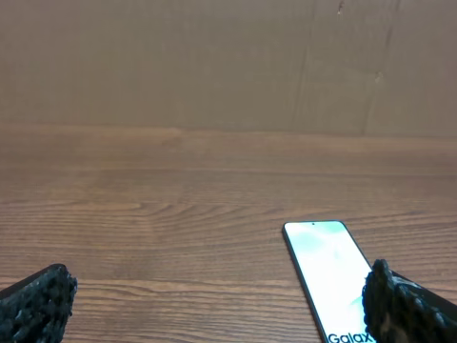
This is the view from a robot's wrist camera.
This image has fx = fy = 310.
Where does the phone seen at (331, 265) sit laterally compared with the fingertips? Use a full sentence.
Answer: With respect to the gripper tips, the lateral displacement of the phone seen at (331, 265) is 0.110 meters right.
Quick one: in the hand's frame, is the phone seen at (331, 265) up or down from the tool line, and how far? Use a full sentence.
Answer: In the gripper frame, the vertical correction needed to align with the phone seen at (331, 265) is 0.151 meters down.
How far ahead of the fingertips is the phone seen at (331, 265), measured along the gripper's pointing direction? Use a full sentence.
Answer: For the fingertips to be even with the phone seen at (331, 265), the arm must advance 0.170 meters.
